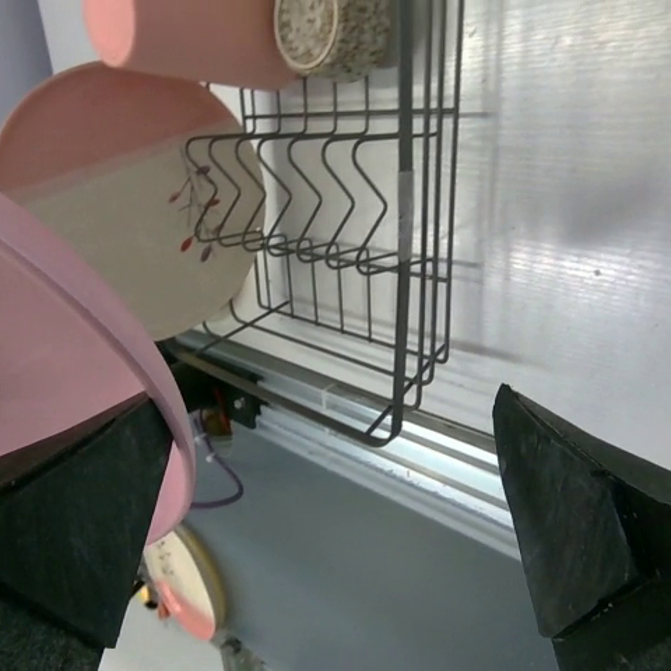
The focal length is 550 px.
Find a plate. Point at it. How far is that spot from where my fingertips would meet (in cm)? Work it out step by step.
Where the fingertips would meet: pixel (333, 401), depth ≈ 14.9 cm
Plate: pixel (95, 154), depth ≈ 38.3 cm
Ahead = object depth − fingertip depth = 38.3 − 14.9 = 23.4 cm
Right of the fingertips ≈ -17.5 cm
Down from the fingertips ≈ -14.3 cm
Distance = √(ahead² + right² + down²) = √(23.4² + (-17.5)² + (-14.3)²) = 32.5 cm
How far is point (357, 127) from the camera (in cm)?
41.2
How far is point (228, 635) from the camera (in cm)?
86.4
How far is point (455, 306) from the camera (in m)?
0.41
